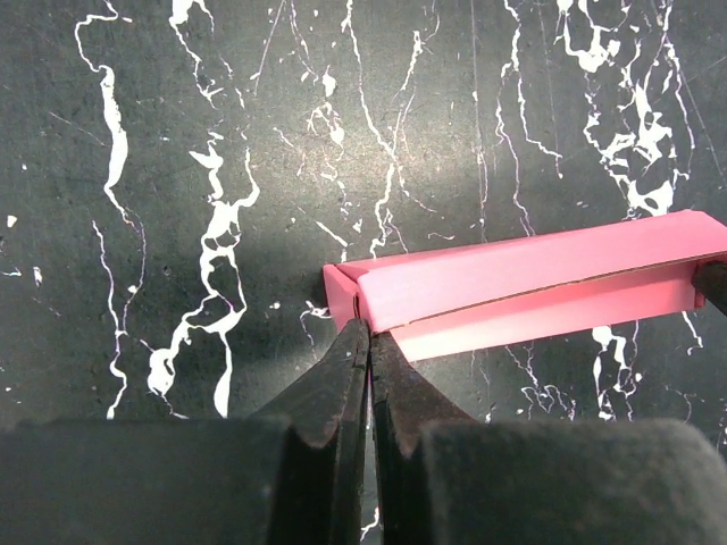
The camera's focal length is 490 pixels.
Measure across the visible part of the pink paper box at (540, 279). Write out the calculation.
True size: about 3.3 cm
Endpoints: (534, 238), (549, 336)
Size in the image = sqrt((549 - 534)^2 + (336 - 238)^2) = 99 px
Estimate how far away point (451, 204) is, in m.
0.235
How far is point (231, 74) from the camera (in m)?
0.208
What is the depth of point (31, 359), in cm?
20.4
